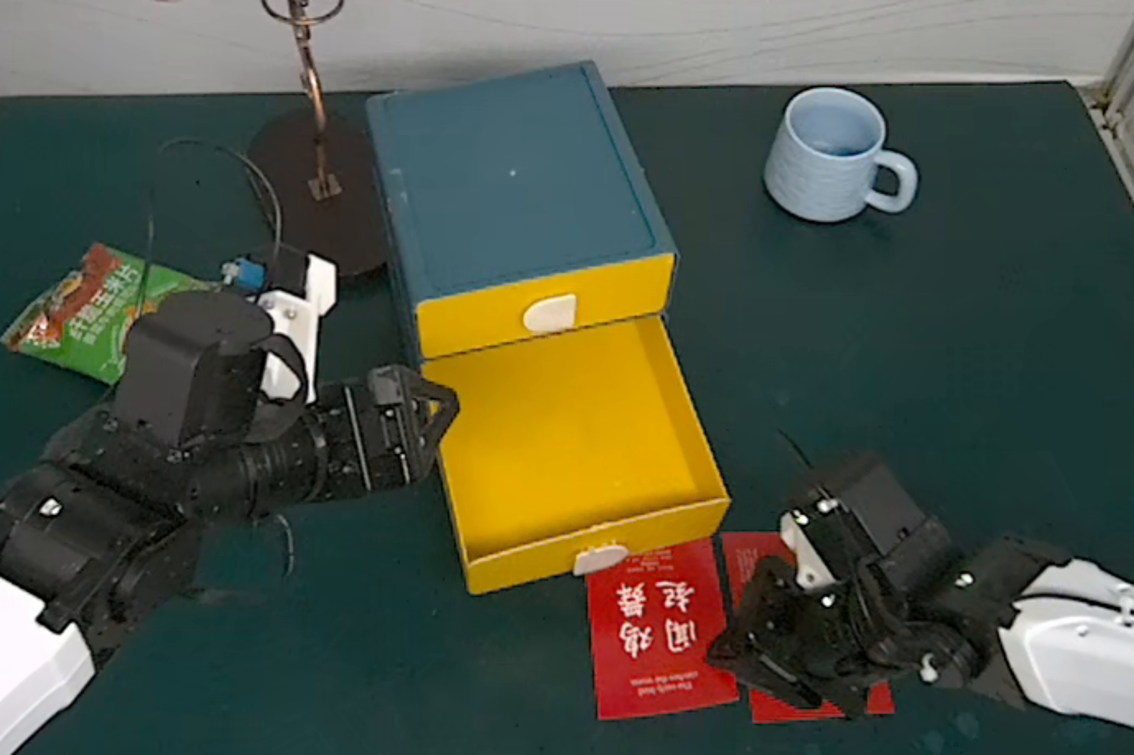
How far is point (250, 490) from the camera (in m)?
0.617
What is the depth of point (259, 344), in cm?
57.9
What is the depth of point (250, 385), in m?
0.585
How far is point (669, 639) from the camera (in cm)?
87.5
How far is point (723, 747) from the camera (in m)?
0.839
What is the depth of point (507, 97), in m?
0.928
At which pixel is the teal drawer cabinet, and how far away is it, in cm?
(525, 178), 87.9 cm
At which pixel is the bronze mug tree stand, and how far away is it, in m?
(300, 165), 1.081 m
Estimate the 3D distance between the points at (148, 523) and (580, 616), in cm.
45.6
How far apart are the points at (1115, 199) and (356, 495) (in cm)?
86.6
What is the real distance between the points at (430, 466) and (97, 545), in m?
0.208
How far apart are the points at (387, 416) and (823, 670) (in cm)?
32.9
